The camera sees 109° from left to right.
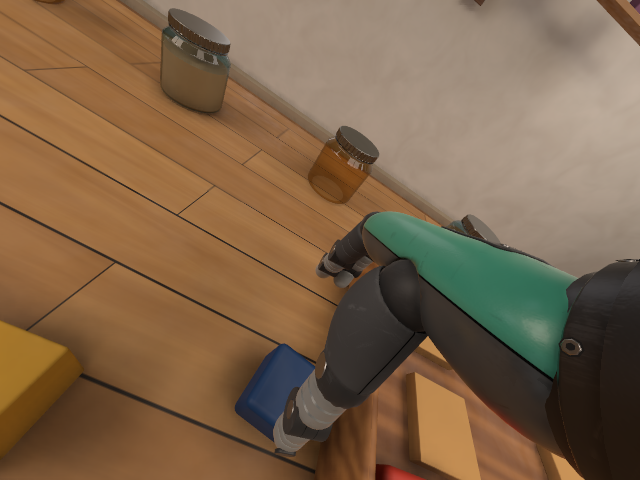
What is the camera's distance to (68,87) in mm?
346

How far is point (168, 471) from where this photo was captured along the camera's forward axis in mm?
173

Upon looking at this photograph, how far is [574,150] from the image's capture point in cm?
224.9

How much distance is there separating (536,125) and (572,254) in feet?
6.066

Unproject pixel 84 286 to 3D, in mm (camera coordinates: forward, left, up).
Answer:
(214, 220, -44)

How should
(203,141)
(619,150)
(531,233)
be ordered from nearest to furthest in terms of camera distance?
(203,141) → (619,150) → (531,233)

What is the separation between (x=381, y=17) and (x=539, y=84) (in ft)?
4.952

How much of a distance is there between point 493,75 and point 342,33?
1.416 m

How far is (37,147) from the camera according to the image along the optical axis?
0.886ft

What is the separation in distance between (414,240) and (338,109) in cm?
280.9

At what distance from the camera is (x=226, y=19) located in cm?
225.3

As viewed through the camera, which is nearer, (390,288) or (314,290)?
(390,288)

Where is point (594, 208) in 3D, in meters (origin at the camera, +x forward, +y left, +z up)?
(2.524, -3.025, 0.347)

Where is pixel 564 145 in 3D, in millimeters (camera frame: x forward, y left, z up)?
(2243, -2394, 925)

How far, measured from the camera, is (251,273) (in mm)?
309

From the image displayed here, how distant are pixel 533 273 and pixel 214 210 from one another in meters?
0.357

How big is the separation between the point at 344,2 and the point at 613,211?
350.1cm

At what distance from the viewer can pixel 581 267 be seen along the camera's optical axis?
298.7 cm

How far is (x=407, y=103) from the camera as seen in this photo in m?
2.331

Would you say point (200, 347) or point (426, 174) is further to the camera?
point (426, 174)

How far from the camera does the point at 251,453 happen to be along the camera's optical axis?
20.2 centimetres

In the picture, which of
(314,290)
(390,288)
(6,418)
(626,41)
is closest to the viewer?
(390,288)

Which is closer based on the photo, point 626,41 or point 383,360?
point 383,360
